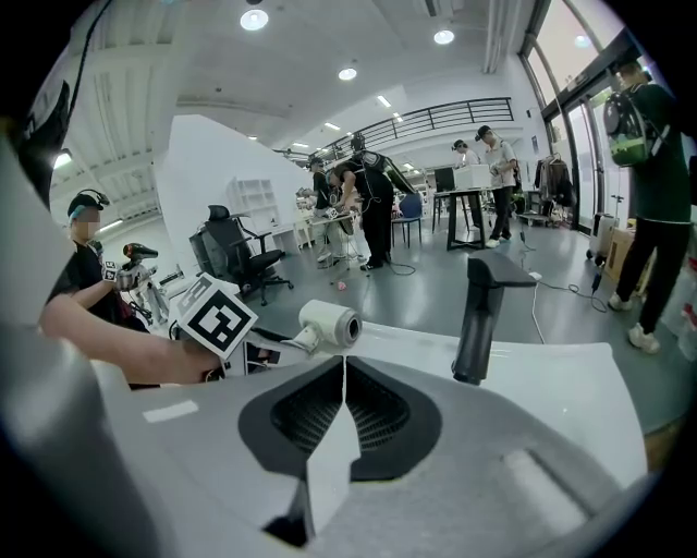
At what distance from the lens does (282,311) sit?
1361 millimetres

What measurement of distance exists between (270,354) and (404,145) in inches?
237.24

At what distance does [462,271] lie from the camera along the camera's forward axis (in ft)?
4.413

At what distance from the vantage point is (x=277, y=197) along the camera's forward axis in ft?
11.629

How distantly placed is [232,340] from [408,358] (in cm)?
25.8

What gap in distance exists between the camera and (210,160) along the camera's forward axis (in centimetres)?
212.2

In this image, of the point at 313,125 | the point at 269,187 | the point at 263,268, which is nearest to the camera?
the point at 263,268

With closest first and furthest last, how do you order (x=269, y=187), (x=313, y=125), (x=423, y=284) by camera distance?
(x=423, y=284), (x=269, y=187), (x=313, y=125)

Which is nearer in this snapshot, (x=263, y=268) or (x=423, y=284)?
(x=423, y=284)

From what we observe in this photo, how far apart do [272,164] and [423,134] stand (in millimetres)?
4301

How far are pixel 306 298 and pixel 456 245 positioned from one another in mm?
1903

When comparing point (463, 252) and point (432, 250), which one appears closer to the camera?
point (463, 252)

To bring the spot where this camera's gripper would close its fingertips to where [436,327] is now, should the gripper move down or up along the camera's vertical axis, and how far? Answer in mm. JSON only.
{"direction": "down", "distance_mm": 253}

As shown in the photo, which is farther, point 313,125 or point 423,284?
point 313,125

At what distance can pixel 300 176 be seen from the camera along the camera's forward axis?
13.771 ft

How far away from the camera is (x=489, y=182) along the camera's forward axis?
1307 mm

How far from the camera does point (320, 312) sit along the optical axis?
0.963ft

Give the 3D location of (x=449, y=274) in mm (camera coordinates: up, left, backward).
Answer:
(9, -927, -1363)

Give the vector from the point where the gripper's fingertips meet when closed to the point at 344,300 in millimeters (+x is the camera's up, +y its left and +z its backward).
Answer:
(-155, 19, -1235)

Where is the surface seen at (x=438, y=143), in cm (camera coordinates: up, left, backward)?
(384.5, -264.1, -366.6)

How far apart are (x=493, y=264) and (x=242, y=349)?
10.69 inches

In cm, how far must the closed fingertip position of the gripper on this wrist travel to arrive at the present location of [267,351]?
14.9

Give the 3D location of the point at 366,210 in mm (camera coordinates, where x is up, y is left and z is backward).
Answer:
(646, -188, -1584)

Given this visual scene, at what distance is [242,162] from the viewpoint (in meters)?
2.696

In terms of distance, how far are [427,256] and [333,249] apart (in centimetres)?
127.9

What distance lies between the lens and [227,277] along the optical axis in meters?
1.702

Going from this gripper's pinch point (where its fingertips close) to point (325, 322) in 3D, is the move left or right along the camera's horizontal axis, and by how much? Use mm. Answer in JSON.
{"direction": "left", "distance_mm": 32}
